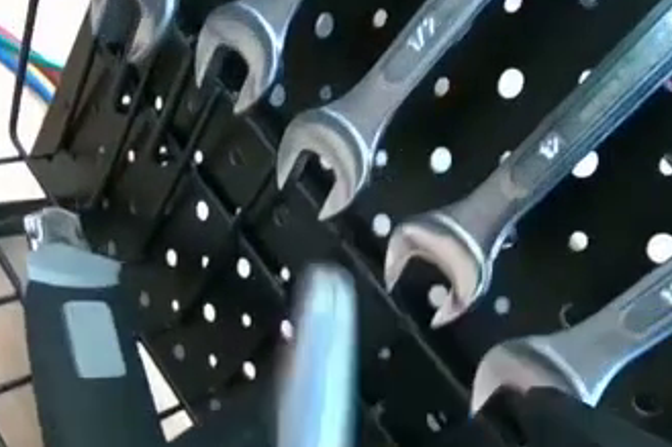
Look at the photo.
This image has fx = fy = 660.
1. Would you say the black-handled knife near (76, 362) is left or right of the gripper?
Left
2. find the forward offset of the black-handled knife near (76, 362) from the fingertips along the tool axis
3.0 inches
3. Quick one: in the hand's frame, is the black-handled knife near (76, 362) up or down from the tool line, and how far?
1.2 inches down
